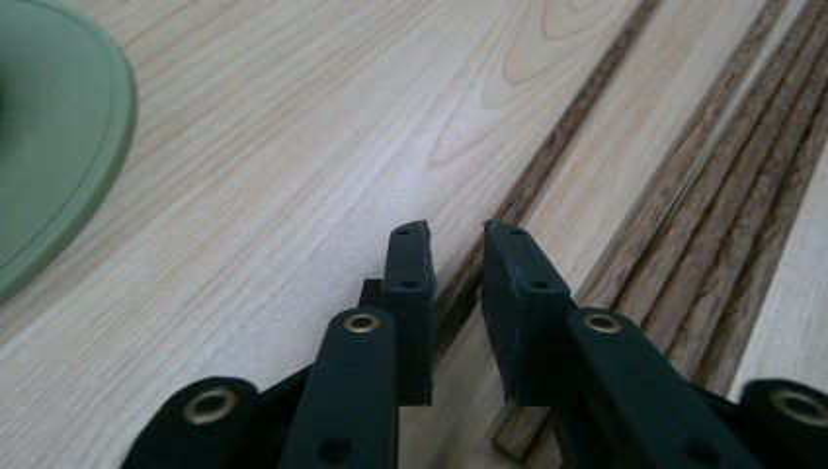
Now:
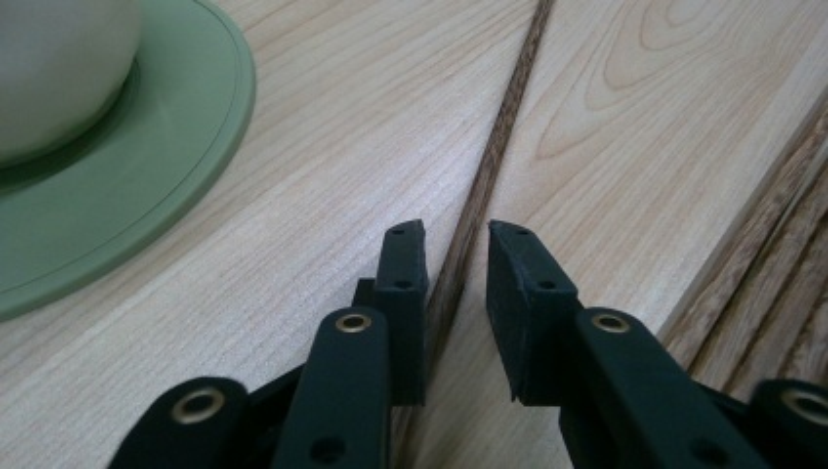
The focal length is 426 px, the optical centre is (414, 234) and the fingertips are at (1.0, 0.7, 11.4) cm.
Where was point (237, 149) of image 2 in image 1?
[114, 181]
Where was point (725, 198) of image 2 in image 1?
[618, 193]
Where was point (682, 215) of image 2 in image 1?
[575, 215]
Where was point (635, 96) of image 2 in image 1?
[534, 91]
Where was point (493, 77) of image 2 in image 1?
[388, 80]
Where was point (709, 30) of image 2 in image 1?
[612, 13]
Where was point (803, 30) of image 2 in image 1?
[703, 9]
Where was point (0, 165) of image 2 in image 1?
out of view
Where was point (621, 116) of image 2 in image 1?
[519, 113]
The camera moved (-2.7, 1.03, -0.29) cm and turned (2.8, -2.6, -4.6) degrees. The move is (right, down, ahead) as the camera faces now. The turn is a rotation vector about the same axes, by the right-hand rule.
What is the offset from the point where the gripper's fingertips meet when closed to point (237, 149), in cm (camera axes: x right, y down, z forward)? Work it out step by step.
Same point in image 1: (114, 181)
Lens distortion: small
With the camera's turn undone = (114, 181) rotated by (-2.8, 2.6, 4.6) degrees = (148, 181)
Disparity in x = 148 - 237 = -89 px
Pixels from centre = 148 - 414 = -266 px
Depth = (focal length · move right - pixels from centre · move ahead) / disparity = (426 · (-2.7) - (-266) · (-0.29)) / (-89) = (-1150.2 - 77.14) / (-89) = -1227.34 / (-89) = 13.8 cm
Right of the camera = (x - centre x) · depth / focal length = (237 - 414) · 13.8 / 426 = -5.7 cm
Down from the camera = (y - centre y) · depth / focal length = (149 - 234) · 13.8 / 426 = -2.8 cm
Offset = (right, down, depth) - fingertips = (-5.7, -2.8, 13.8) - (1.0, 0.7, 11.4) = (-6.7, -3.5, 2.4) cm
Would closing now pinch that exact spot? no
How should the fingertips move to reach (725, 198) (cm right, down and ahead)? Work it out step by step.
Same point in image 1: (618, 193)
Lens distortion: small
With the camera's turn undone = (618, 193) rotated by (-2.8, 2.6, 4.6) degrees = (644, 231)
Disparity in x = 644 - 725 = -81 px
Pixels from centre = 644 - 414 = 230 px
Depth = (focal length · move right - pixels from centre · move ahead) / disparity = (426 · (-2.7) - 230 · (-0.29)) / (-81) = (-1150.2 - (-66.7)) / (-81) = -1083.5 / (-81) = 13.4 cm
Right of the camera = (x - centre x) · depth / focal length = (725 - 414) · 13.4 / 426 = 9.8 cm
Down from the camera = (y - centre y) · depth / focal length = (198 - 234) · 13.4 / 426 = -1.1 cm
Offset = (right, down, depth) - fingertips = (9.8, -1.1, 13.4) - (1.0, 0.7, 11.4) = (8.8, -1.8, 2.0) cm
Would closing now pinch that exact spot? no
